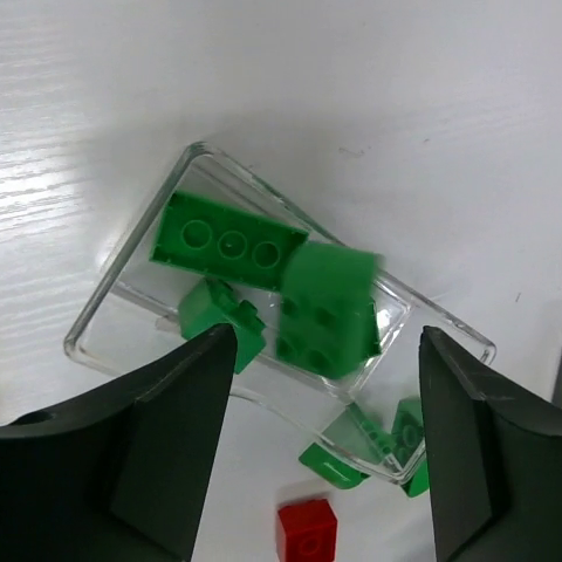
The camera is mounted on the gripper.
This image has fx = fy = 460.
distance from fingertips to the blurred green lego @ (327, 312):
0.048 meters.
